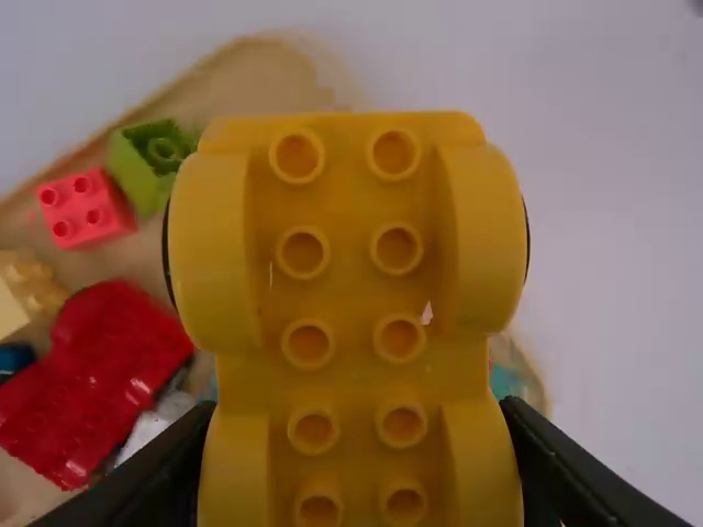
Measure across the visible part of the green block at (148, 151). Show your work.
True span ≈ 4.1 cm
Edge pixels: (126, 193), (165, 120)
Span in pixels = √((165 − 126)² + (193 − 120)²) = 83 px
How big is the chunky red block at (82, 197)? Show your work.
True span ≈ 3.4 cm
Edge pixels: (75, 173), (96, 240)
Span in pixels = √((96 − 75)² + (240 − 173)²) = 70 px
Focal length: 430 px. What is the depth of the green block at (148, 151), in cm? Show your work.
Distance from the camera = focal length × true span / span in pixels = 430 × 4.1 / 83 = 21.2 cm
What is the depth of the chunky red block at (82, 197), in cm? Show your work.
Distance from the camera = focal length × true span / span in pixels = 430 × 3.4 / 70 = 20.9 cm
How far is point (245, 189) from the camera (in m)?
0.065
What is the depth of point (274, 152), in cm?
7.0
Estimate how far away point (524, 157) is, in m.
0.242
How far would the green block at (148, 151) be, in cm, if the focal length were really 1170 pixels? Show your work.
Distance from the camera = focal length × true span / span in pixels = 1170 × 4.1 / 83 = 57.8 cm
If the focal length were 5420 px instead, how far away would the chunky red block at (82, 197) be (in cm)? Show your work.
Distance from the camera = focal length × true span / span in pixels = 5420 × 3.4 / 70 = 263.3 cm
